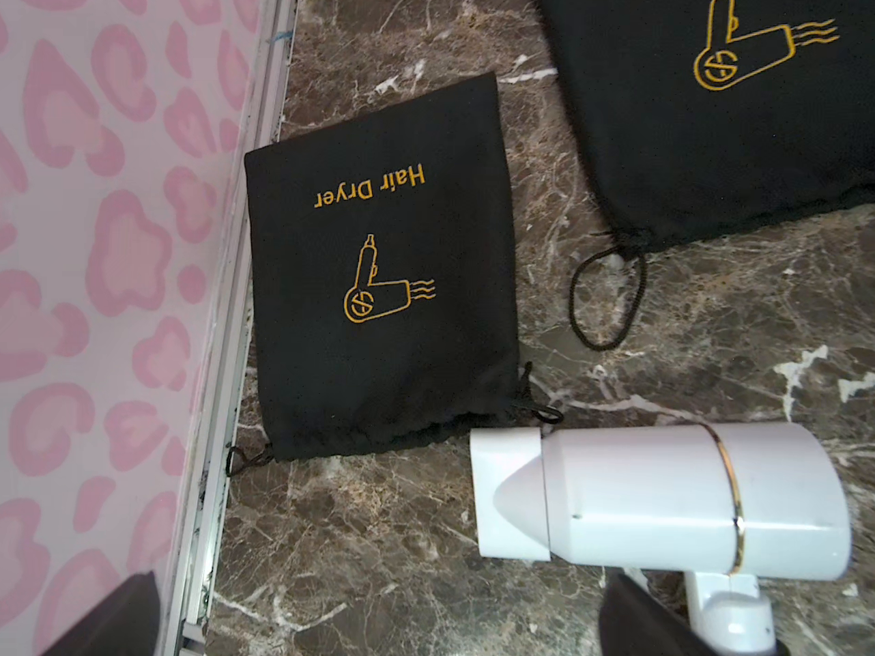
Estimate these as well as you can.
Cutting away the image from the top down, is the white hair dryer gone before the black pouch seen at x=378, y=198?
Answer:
no
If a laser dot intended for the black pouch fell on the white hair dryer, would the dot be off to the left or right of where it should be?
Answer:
right
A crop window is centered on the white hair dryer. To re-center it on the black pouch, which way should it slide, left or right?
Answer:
left
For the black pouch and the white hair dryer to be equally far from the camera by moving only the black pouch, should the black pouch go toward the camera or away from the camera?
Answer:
toward the camera
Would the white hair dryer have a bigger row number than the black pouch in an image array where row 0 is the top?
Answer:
yes
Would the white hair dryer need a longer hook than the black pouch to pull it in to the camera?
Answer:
no
